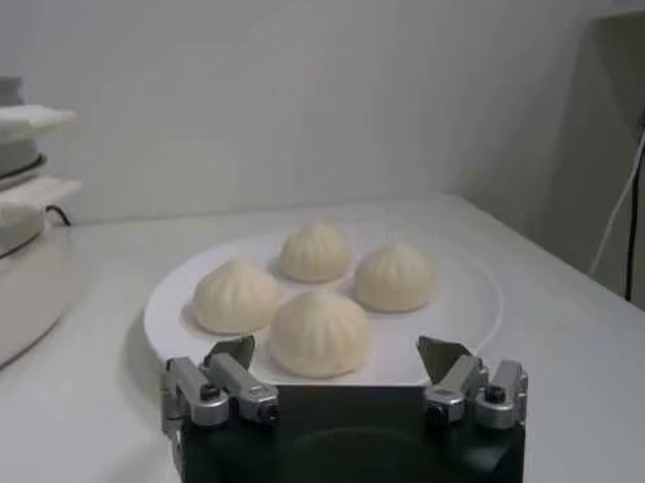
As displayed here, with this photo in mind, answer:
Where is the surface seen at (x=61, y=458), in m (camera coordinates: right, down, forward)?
(-0.165, 0.137, 0.266)

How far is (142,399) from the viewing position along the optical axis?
0.313m

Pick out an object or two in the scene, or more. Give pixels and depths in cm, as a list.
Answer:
- white plate (470, 307): 37.1 cm

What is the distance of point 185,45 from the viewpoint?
2.016 feet

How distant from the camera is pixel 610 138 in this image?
749mm

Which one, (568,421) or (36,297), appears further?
(36,297)

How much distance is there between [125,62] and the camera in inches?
24.14

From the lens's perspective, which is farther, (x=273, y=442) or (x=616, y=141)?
(x=616, y=141)

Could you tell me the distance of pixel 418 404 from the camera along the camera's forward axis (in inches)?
6.04

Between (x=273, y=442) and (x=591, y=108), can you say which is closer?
(x=273, y=442)

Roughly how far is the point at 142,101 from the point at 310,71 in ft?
0.836

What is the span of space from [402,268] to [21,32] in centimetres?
61.3

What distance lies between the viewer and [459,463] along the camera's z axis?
0.407 feet

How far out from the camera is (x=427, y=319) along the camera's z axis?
379mm

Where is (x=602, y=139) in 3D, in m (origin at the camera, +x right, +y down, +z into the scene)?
(0.486, -0.177, 0.749)

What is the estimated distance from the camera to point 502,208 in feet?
2.537

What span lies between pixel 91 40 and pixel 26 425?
0.526 meters

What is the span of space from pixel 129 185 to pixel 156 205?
5.1 centimetres
